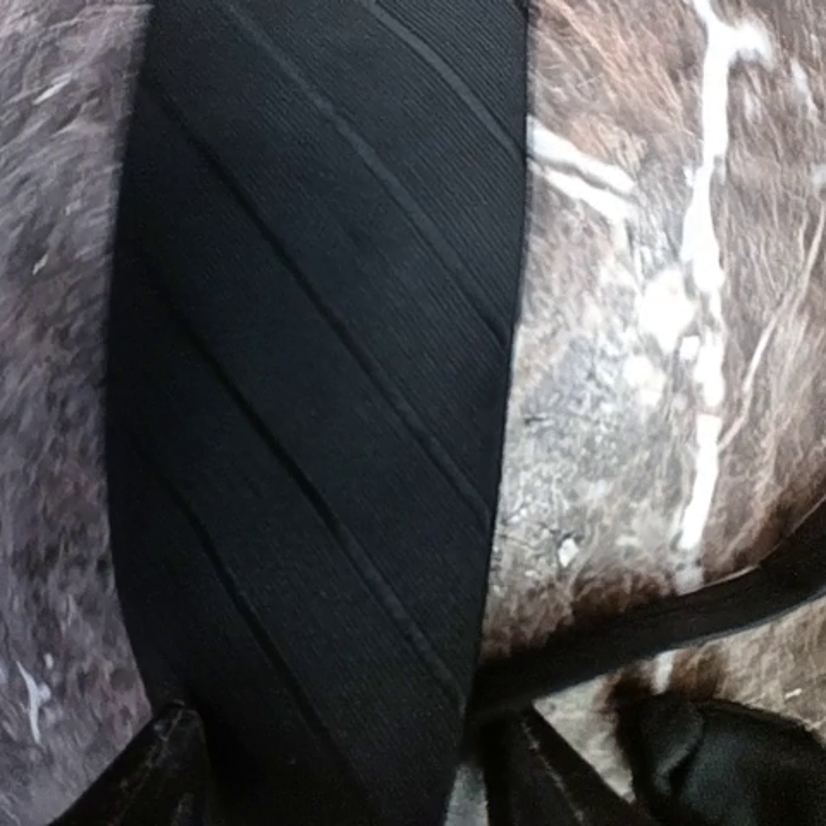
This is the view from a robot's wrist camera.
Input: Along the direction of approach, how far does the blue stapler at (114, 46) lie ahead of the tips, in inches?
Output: There isn't a blue stapler in this view.
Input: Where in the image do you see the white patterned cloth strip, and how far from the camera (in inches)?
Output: This image doesn't seem to have a white patterned cloth strip in it.
